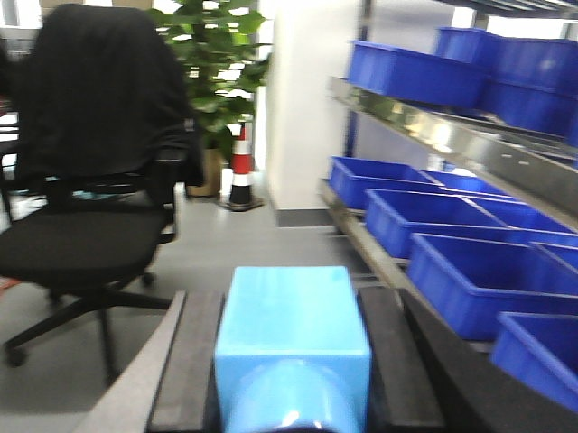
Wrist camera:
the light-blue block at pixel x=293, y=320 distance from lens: 0.10 metres
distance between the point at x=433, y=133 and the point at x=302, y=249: 1.13 metres
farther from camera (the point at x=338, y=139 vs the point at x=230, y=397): the point at x=338, y=139
